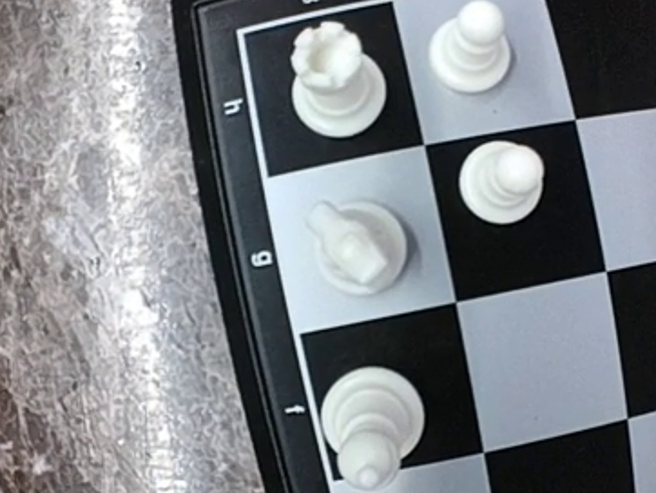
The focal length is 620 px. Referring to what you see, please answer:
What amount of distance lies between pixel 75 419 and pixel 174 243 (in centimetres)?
5.3

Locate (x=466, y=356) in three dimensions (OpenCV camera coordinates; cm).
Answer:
(2.7, 2.2, 11.9)

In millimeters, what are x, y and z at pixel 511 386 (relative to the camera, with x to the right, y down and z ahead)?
(37, 28, 118)

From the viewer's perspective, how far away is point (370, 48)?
0.401 ft

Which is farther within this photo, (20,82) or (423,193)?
(20,82)

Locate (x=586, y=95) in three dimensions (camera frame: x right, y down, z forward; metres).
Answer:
(0.052, -0.032, 0.117)

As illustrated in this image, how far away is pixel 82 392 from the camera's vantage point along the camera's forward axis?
14.6 cm

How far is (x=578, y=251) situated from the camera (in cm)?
11.7

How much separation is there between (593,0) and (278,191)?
0.078 metres

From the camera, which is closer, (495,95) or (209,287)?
(495,95)

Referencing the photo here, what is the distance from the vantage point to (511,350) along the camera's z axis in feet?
0.388

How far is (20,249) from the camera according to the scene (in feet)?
0.485

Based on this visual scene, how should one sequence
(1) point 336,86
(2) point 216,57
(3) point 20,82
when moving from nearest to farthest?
(1) point 336,86 < (2) point 216,57 < (3) point 20,82

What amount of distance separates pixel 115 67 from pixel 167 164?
29 millimetres

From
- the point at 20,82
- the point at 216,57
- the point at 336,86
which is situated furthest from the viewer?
the point at 20,82

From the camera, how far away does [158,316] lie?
144 millimetres

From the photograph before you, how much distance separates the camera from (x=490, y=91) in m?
0.120

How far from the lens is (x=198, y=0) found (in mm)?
127

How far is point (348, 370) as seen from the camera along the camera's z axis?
0.122 m

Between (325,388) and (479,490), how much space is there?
0.126ft

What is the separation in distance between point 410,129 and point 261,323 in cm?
4.9

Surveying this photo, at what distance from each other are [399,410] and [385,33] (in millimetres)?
75
